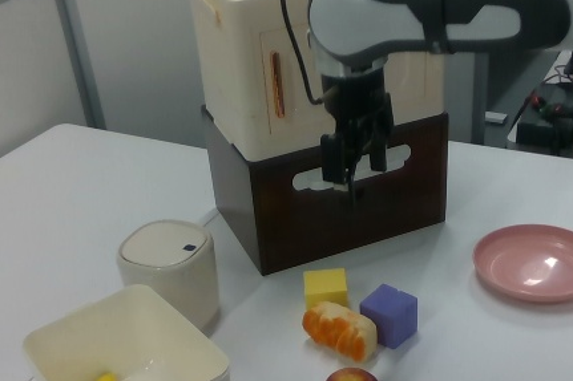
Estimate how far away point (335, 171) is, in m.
0.976
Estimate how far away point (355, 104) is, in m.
0.945
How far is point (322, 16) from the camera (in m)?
0.775
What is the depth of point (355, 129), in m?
0.972
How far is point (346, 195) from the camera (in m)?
0.994
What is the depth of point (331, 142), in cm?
94.8
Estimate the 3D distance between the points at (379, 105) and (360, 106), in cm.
2.6
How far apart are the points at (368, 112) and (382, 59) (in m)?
0.064
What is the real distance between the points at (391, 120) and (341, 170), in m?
0.139
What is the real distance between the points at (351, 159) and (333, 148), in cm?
3.9
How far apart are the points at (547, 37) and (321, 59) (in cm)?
30.7
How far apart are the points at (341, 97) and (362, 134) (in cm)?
5.8
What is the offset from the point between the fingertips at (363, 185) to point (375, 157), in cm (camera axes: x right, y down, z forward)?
1.8, -3.8, 2.2
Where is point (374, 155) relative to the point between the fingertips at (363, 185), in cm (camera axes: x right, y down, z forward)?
1.6, -4.0, 2.2
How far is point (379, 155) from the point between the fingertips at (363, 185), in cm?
4.8
